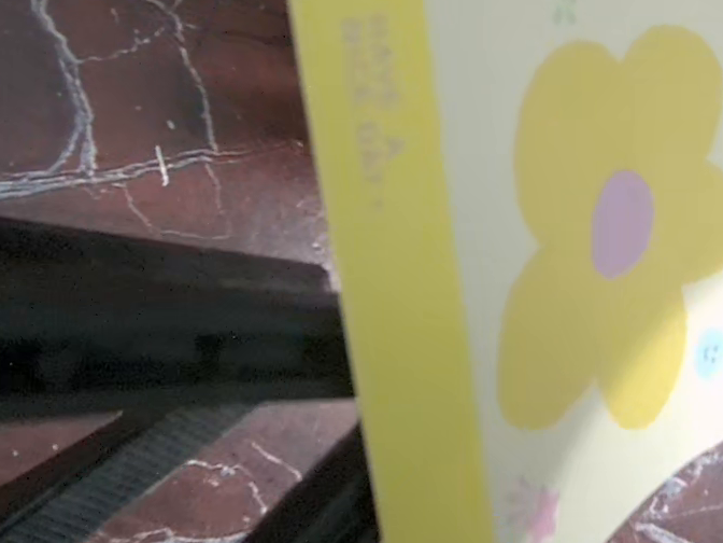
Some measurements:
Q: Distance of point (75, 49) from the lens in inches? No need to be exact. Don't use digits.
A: Seven inches
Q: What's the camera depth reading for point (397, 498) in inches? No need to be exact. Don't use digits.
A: Three inches
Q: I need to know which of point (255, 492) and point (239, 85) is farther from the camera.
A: Point (255, 492)
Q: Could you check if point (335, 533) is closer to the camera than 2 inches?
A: No
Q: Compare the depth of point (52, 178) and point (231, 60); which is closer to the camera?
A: Point (231, 60)
